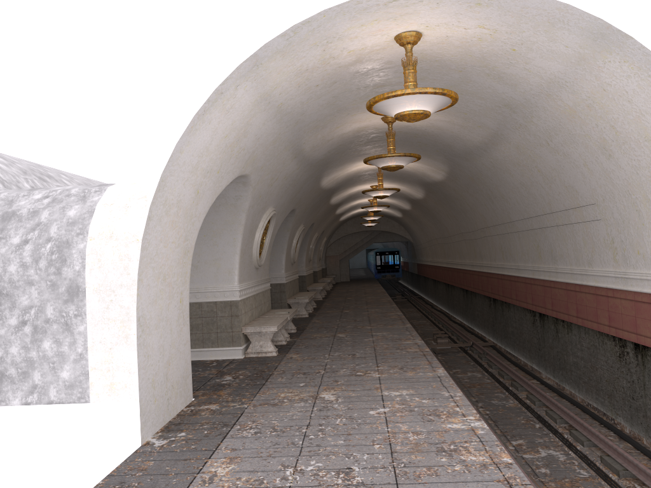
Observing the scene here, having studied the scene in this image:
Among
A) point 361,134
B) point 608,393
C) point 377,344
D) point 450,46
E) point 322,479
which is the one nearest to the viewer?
point 322,479

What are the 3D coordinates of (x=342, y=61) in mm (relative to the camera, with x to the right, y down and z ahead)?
(196, -2129, 6567)

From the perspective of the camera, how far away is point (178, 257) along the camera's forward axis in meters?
6.24

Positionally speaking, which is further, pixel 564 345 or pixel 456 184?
pixel 456 184

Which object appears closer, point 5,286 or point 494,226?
point 5,286

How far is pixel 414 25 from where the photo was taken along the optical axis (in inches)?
234

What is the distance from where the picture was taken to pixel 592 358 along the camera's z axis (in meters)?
9.01

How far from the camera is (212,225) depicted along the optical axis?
9.29 m

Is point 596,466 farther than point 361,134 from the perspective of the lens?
No

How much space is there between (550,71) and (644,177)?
1.62 meters

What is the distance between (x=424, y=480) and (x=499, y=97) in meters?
5.53

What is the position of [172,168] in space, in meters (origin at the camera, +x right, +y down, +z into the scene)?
(-1.44, -0.72, 5.33)

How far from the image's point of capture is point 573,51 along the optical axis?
18.7 ft

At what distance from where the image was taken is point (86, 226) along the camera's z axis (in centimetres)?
705

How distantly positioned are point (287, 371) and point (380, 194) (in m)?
7.33

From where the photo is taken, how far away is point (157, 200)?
5271mm

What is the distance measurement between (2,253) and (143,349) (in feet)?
9.87

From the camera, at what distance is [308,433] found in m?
5.20

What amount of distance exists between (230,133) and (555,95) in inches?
153

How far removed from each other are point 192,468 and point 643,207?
578 cm

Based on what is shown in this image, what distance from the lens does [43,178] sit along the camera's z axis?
10.1m

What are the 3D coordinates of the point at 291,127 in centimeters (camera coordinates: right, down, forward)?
(-49, -167, 806)

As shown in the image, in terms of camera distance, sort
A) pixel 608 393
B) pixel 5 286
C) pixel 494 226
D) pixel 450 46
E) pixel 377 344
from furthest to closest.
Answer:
pixel 494 226, pixel 377 344, pixel 608 393, pixel 5 286, pixel 450 46
